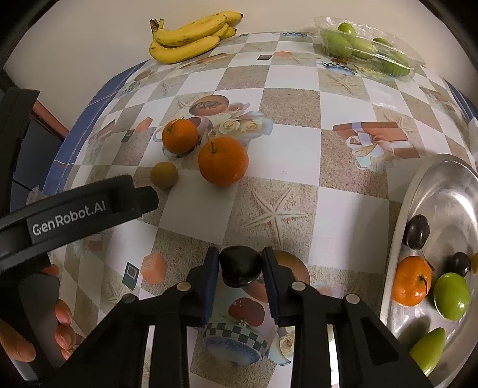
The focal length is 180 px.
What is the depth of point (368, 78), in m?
0.161
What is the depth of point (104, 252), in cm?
16.8
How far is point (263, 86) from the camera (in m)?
0.189
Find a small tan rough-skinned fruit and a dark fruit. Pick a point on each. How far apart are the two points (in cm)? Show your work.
Small tan rough-skinned fruit: pixel (163, 175), depth ≈ 15.6 cm
Dark fruit: pixel (241, 264), depth ≈ 11.0 cm
Offset across the image ≈ 9.5 cm
Depth offset = 15.6 - 11.0 = 4.6 cm
Total distance = √(offset across the image² + depth offset²) = √(9.5² + 4.6²) = 10.6 cm
